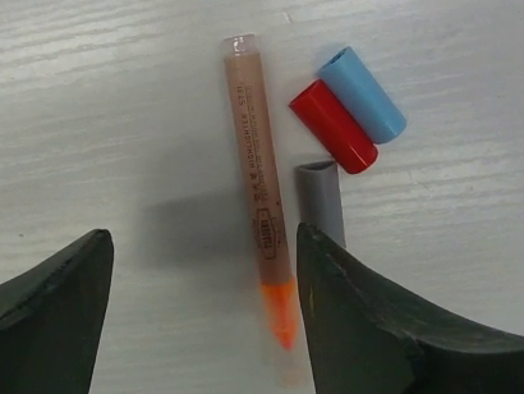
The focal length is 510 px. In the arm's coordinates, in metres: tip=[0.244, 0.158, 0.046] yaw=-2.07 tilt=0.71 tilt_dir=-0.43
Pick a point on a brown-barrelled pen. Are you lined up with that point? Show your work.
Brown-barrelled pen: pixel (257, 191)
Spot straight below the gripper: (209, 220)
Error right in the picture ≈ 0.016 m
Error up in the picture ≈ 0.010 m
Picture right, in the arm's axes = (cos(yaw), sin(yaw)) = (cos(-2.07), sin(-2.07)) = (-0.479, -0.878)
Picture up, in the arm's axes = (-sin(yaw), cos(yaw)) = (0.878, -0.479)
Move = error right × picture right + error up × picture up = 0.016 × (-0.479, -0.878) + 0.010 × (0.878, -0.479) = (0.001, -0.019) m
Goal = tip + move = (0.244, 0.158) + (0.001, -0.019) = (0.245, 0.139) m
Length of the move = √(0.001² + (-0.019)²) = 0.019 m
Lined up (within 0.02 m)? 0.019 < 0.02, so yes
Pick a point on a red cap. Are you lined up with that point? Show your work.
Red cap: pixel (334, 127)
Spot straight below the gripper: (209, 220)
Error right in the picture ≈ 0.040 m
Error up in the picture ≈ 0.032 m
Picture right, in the arm's axes = (cos(yaw), sin(yaw)) = (cos(-2.07), sin(-2.07)) = (-0.479, -0.878)
Picture up, in the arm's axes = (-sin(yaw), cos(yaw)) = (0.878, -0.479)
Move = error right × picture right + error up × picture up = 0.040 × (-0.479, -0.878) + 0.032 × (0.878, -0.479) = (0.009, -0.050) m
Goal = tip + move = (0.244, 0.158) + (0.009, -0.050) = (0.253, 0.108) m
Length of the move = √(0.009² + (-0.050)²) = 0.051 m
Lined up (within 0.02 m)? 0.051 ≥ 0.02, so no
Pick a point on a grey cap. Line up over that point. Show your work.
Grey cap: pixel (321, 200)
Spot straight below the gripper: (209, 220)
Error right in the picture ≈ 0.036 m
Error up in the picture ≈ 0.008 m
Picture right, in the arm's axes = (cos(yaw), sin(yaw)) = (cos(-2.07), sin(-2.07)) = (-0.479, -0.878)
Picture up, in the arm's axes = (-sin(yaw), cos(yaw)) = (0.878, -0.479)
Move = error right × picture right + error up × picture up = 0.036 × (-0.479, -0.878) + 0.008 × (0.878, -0.479) = (-0.010, -0.035) m
Goal = tip + move = (0.244, 0.158) + (-0.010, -0.035) = (0.234, 0.123) m
Length of the move = √((-0.010)² + (-0.035)²) = 0.036 m
Lined up before moving (within 0.02 m)? 0.036 ≥ 0.02, so no
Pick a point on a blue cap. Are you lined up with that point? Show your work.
Blue cap: pixel (362, 95)
Spot straight below the gripper: (209, 220)
Error right in the picture ≈ 0.048 m
Error up in the picture ≈ 0.041 m
Picture right, in the arm's axes = (cos(yaw), sin(yaw)) = (cos(-2.07), sin(-2.07)) = (-0.479, -0.878)
Picture up, in the arm's axes = (-sin(yaw), cos(yaw)) = (0.878, -0.479)
Move = error right × picture right + error up × picture up = 0.048 × (-0.479, -0.878) + 0.041 × (0.878, -0.479) = (0.013, -0.062) m
Goal = tip + move = (0.244, 0.158) + (0.013, -0.062) = (0.257, 0.096) m
Length of the move = √(0.013² + (-0.062)²) = 0.063 m
Lined up (within 0.02 m)? 0.063 ≥ 0.02, so no
